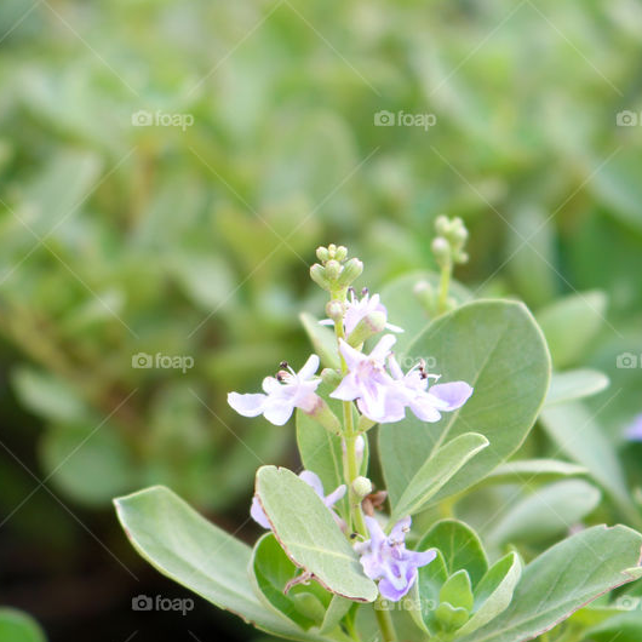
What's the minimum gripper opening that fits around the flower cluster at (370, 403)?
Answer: I'd estimate 4.5 cm.
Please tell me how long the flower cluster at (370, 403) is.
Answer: Best guess, 6.8 cm.
